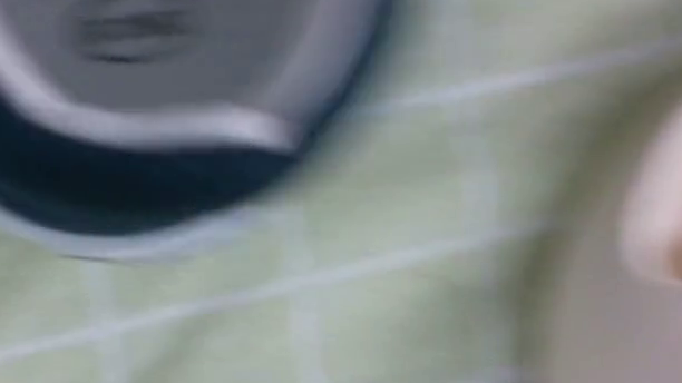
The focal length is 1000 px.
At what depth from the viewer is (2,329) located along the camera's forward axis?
0.827 feet

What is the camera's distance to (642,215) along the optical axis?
0.925ft

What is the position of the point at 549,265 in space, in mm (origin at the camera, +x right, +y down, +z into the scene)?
(58, 21, 286)

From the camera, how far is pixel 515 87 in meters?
0.283

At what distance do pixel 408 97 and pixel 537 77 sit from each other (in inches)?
1.46

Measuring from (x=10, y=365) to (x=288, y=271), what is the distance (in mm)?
76

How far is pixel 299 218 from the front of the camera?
0.887ft

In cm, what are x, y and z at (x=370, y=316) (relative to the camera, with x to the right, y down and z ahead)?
(0.8, 3.4, 27.6)

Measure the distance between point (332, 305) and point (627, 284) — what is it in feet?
0.263

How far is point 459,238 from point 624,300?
47 mm

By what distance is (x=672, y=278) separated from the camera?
11.13 inches

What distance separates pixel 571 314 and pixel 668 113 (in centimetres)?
6.4

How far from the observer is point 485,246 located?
28.3 centimetres

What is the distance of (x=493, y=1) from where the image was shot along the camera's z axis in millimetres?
281

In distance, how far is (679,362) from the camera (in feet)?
0.925

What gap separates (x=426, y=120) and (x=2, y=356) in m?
0.129

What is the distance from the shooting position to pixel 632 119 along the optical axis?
0.292 meters

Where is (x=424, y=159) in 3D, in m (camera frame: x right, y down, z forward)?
(0.023, -0.009, 0.278)
